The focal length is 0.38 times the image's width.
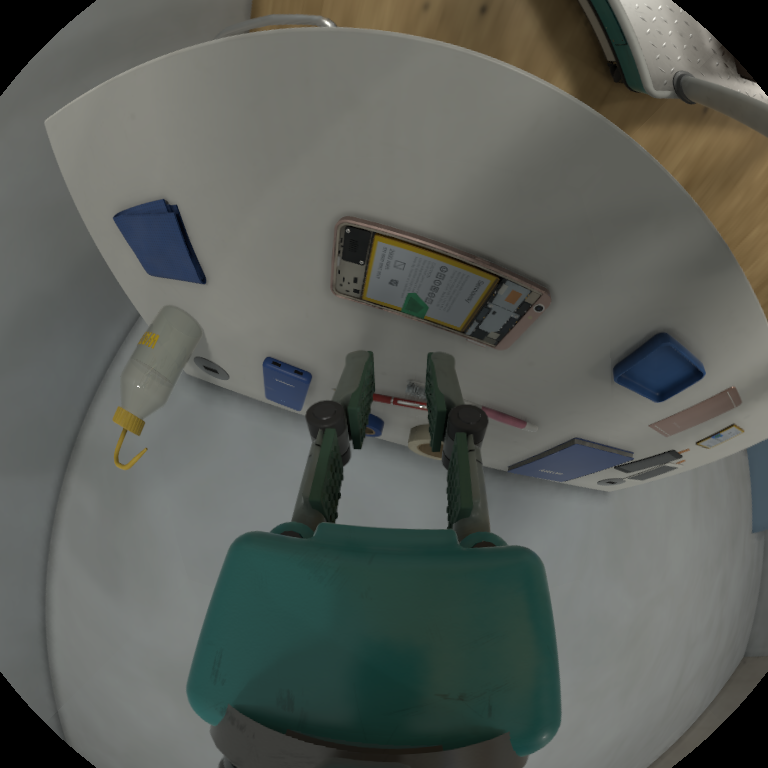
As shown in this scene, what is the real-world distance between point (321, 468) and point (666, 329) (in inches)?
10.16

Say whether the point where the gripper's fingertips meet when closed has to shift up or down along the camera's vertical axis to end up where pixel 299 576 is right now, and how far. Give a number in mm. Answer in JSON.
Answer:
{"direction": "down", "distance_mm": 34}

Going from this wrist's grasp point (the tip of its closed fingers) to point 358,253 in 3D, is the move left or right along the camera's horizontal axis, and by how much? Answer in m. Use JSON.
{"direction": "left", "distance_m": 0.024}

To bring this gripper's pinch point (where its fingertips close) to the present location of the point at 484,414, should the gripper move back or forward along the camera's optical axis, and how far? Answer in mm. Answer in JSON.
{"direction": "back", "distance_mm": 36}

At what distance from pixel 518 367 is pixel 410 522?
37.6 cm

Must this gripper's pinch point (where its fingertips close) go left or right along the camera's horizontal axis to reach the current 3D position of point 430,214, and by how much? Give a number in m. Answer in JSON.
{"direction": "right", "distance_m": 0.019}

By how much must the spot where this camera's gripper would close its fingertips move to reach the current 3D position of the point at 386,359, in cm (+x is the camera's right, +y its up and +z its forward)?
(-0.5, 2.7, 15.8)

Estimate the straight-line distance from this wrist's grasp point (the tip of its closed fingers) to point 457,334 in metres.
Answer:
0.108

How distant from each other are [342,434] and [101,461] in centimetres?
68.7

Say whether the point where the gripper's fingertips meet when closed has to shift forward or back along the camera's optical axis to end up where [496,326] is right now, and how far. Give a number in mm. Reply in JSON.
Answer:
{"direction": "forward", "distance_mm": 67}

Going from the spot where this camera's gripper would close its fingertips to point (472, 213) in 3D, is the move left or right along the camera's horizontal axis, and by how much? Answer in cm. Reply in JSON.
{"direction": "right", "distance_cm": 4.2}

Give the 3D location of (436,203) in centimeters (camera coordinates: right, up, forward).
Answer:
(2.9, 10.0, 13.7)

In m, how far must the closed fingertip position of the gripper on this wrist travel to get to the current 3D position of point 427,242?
0.090

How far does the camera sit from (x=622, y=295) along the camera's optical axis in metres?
0.144

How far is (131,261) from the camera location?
22.4 centimetres

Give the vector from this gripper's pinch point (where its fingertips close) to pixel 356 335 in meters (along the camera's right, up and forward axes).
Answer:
(-0.033, 0.048, 0.133)

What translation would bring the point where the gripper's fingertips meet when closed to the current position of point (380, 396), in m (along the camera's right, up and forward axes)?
(-0.012, -0.014, 0.229)

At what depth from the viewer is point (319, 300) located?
0.236 meters

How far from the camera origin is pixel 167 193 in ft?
0.480

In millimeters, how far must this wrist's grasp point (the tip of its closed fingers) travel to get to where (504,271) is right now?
101
